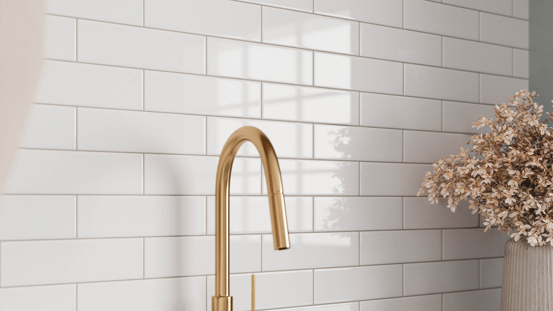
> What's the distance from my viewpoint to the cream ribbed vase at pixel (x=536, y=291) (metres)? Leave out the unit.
1.818
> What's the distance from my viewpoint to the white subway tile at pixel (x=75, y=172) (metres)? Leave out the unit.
1.575
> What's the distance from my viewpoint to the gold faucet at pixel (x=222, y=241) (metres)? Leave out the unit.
1.610
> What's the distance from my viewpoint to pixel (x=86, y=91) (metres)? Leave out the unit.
1.588
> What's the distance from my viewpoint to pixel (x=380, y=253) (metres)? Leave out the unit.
1.912
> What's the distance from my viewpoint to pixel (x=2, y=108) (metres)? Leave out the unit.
0.777
